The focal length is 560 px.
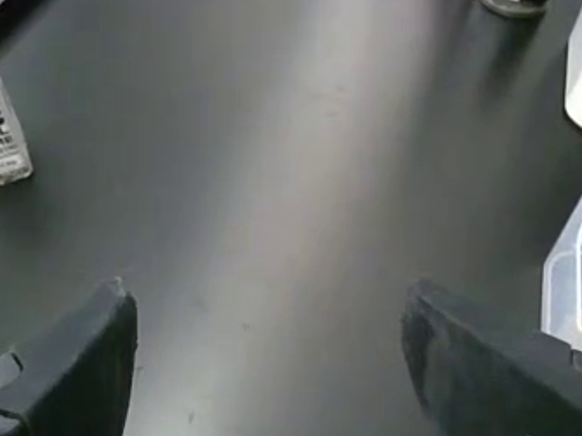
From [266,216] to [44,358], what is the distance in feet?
0.937

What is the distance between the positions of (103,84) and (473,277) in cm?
29.1

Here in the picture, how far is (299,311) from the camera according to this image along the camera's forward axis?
12.43 inches

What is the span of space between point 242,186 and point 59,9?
0.256 meters

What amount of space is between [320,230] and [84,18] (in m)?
0.286

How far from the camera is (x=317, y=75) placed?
0.435 m

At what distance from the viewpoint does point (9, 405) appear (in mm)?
57

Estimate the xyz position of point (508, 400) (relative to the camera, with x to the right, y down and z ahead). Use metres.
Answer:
(0.028, 0.024, 0.078)

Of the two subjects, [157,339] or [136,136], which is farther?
[136,136]

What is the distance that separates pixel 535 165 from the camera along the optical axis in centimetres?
39.5

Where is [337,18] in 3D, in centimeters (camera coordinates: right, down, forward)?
(3.8, -16.8, 47.9)

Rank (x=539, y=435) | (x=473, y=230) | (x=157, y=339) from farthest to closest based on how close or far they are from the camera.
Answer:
(x=473, y=230), (x=157, y=339), (x=539, y=435)

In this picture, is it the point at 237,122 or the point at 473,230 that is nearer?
the point at 473,230

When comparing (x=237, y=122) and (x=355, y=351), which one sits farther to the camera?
(x=237, y=122)

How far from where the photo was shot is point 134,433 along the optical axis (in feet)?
0.880

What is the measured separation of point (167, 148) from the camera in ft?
1.248

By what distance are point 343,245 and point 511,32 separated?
26.3 cm

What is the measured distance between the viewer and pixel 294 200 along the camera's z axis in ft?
1.186

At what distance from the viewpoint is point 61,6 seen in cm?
47.1

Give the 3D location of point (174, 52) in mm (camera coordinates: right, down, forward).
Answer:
(-94, -132, 441)

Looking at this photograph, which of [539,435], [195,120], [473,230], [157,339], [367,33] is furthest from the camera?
[367,33]

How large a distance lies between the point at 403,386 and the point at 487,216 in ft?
0.420

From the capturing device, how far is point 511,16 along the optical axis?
492 millimetres
